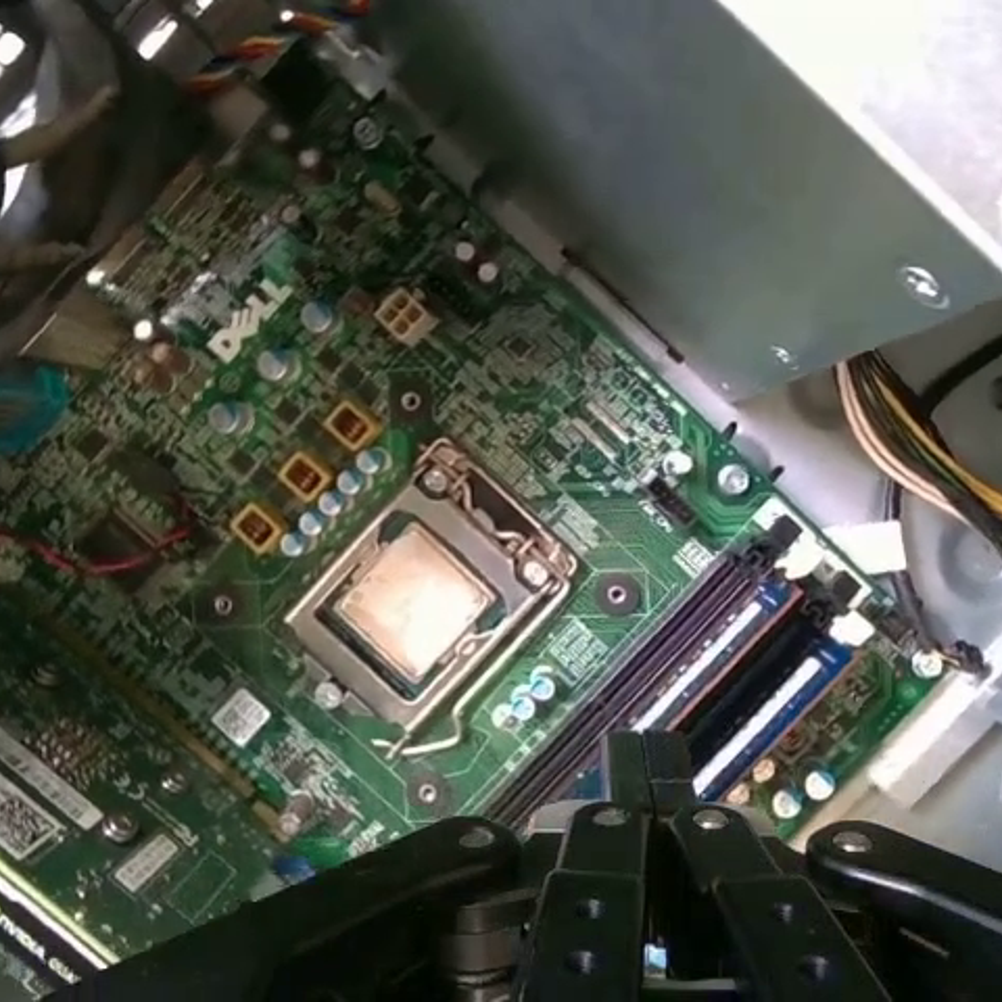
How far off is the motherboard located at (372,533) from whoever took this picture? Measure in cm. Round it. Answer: 22 centimetres
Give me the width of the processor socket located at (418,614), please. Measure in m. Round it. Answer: 0.07 metres
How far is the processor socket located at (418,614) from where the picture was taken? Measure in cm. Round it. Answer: 22 centimetres
